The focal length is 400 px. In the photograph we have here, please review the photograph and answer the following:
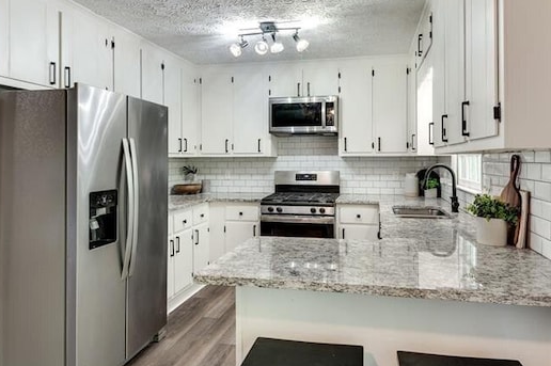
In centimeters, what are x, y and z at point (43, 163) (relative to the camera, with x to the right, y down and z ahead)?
(-122, -10, 213)

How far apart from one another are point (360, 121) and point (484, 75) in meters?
2.92

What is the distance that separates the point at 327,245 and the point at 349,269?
40 cm

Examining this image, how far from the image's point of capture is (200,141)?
4624 millimetres

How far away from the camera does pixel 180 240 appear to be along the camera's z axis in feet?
12.1

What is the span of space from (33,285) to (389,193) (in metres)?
3.47

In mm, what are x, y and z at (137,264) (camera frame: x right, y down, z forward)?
(-903, 531, 2631)

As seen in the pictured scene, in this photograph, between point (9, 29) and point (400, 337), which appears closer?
point (400, 337)

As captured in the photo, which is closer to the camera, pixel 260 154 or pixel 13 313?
pixel 13 313

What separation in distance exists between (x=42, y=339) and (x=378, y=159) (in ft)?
11.6

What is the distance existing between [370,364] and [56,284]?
163 centimetres

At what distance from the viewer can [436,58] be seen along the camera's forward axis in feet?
7.77

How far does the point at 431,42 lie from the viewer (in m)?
2.53

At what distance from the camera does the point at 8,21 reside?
2298 mm

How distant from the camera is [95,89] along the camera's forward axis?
7.39 ft

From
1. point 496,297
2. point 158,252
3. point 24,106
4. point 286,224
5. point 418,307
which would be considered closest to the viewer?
point 496,297

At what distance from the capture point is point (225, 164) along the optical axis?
4.90 metres

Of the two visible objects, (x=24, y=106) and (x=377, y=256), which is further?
(x=24, y=106)

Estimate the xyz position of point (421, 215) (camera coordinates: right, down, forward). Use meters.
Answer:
(1.17, 0.26, 3.23)

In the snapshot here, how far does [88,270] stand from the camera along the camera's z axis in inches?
85.8

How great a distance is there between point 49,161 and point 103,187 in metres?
0.30

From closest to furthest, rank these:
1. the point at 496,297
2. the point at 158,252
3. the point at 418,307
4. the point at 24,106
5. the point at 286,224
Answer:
the point at 496,297, the point at 418,307, the point at 24,106, the point at 158,252, the point at 286,224

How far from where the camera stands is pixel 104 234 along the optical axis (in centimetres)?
237
